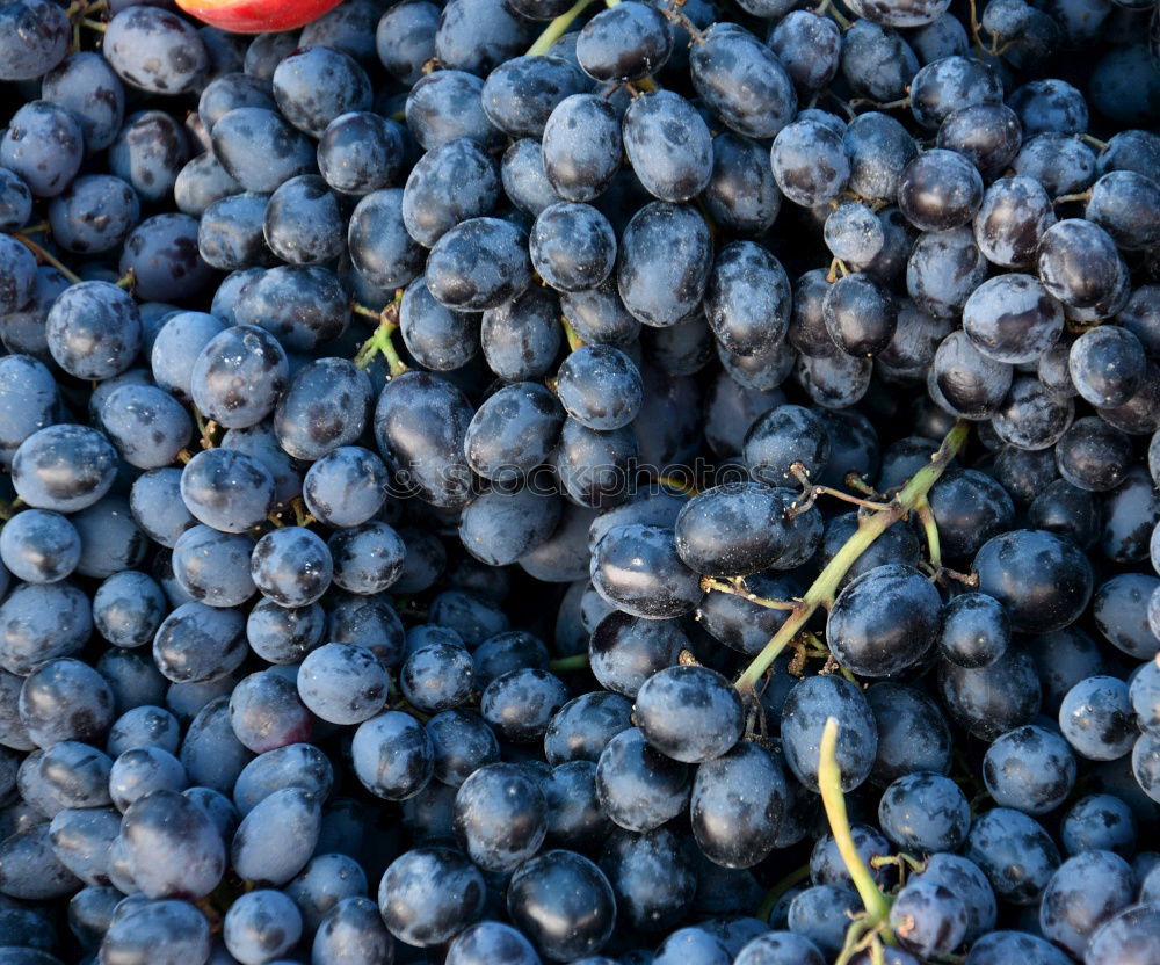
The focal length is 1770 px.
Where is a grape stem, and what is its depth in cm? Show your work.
Pixel: (853, 553)
Opposite edges: (737, 688), (966, 423)
Size in pixels = √((966 − 737)² + (688 − 423)²) = 350 px
Real size ≈ 6.4 cm
Depth = focal length × real size ÷ size in pixels = 1770 × 6.4 ÷ 350 = 32.4 cm
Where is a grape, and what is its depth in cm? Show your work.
Pixel: (729, 810)
Opposite edges: (729, 866), (748, 742)
Size in pixels = √((748 − 729)² + (866 − 742)²) = 125 px
Real size ≈ 2.2 cm
Depth = focal length × real size ÷ size in pixels = 1770 × 2.2 ÷ 125 = 31.2 cm
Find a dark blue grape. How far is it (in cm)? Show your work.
Pixel: (260, 149)
Opposite edges: (212, 129), (311, 169)
Size in pixels = √((311 − 212)² + (169 − 129)²) = 107 px
Real size ≈ 2.1 cm
Depth = focal length × real size ÷ size in pixels = 1770 × 2.1 ÷ 107 = 34.7 cm
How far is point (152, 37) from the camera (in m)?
0.373
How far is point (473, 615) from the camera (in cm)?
35.9
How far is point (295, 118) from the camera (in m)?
0.356
